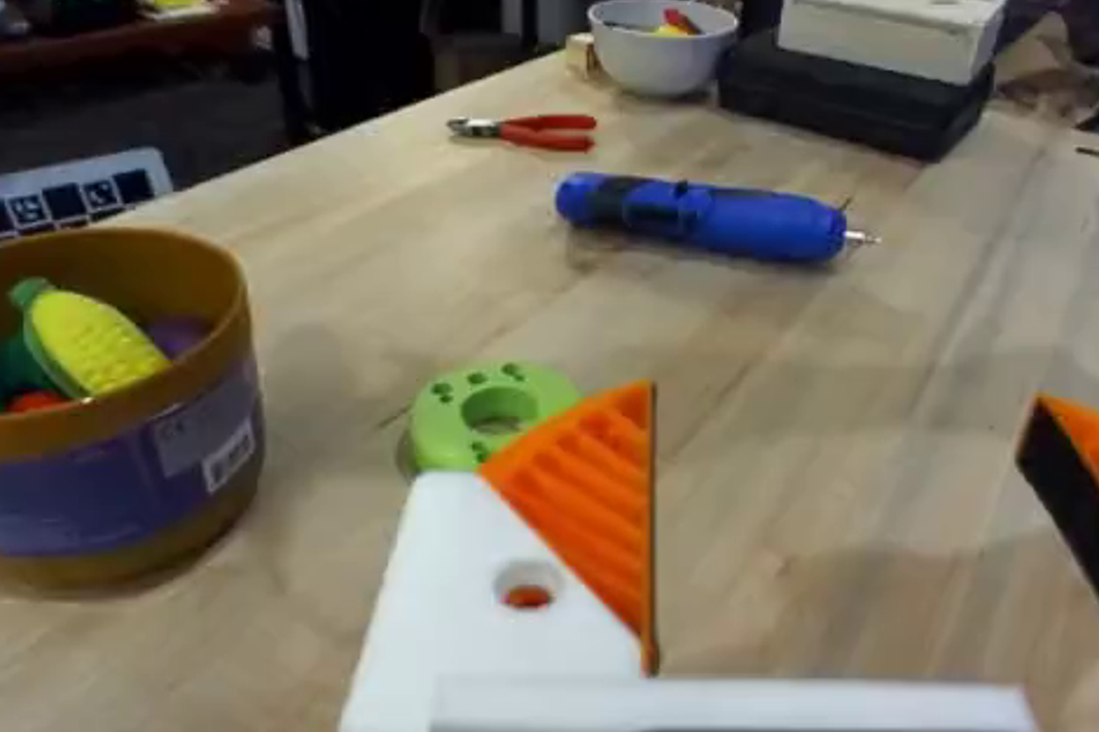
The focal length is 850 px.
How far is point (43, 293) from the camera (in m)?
0.335
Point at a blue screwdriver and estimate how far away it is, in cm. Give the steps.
Pixel: (737, 221)
Edge pixels: (556, 195), (878, 241)
Size in pixels = √((878 − 556)² + (241 − 195)²) = 325 px
Real size ≈ 24.0 cm
Depth = focal length × real size ÷ size in pixels = 850 × 24.0 ÷ 325 = 62.8 cm
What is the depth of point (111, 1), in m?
1.291
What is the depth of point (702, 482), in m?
0.416
